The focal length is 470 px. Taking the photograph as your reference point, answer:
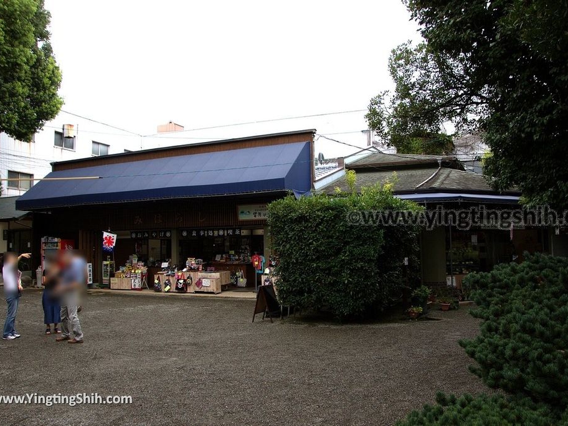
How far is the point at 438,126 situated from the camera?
530 inches

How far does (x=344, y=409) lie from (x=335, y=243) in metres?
5.85

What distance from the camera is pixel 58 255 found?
921cm

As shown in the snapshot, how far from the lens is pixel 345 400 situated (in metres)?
5.60

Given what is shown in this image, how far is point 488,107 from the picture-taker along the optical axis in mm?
9872

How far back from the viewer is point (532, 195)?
807 centimetres

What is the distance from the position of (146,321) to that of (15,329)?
290cm

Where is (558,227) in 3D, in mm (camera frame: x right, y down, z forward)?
(5960, 317, 9983)

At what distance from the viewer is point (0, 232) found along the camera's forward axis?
26.7 m

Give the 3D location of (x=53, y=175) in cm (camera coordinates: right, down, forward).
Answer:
(-1114, -179, 2271)

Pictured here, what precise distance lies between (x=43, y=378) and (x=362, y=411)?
15.2ft

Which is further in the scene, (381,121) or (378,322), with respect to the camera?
(381,121)

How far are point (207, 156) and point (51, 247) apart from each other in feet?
27.9

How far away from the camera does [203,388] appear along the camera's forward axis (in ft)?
20.3

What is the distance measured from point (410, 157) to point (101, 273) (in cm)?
1469

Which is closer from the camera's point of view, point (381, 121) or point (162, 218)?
point (381, 121)

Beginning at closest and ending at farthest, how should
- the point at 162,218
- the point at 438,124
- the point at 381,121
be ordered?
the point at 438,124 → the point at 381,121 → the point at 162,218

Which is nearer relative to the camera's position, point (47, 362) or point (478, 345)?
point (478, 345)

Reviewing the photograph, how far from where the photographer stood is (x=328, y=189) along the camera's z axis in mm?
18251

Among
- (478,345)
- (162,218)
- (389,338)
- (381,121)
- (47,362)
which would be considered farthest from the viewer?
(162,218)

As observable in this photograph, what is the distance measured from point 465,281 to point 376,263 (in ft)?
19.6

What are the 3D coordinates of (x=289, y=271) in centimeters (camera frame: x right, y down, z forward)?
(13, 145, 1157)

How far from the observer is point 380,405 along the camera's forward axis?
5370mm
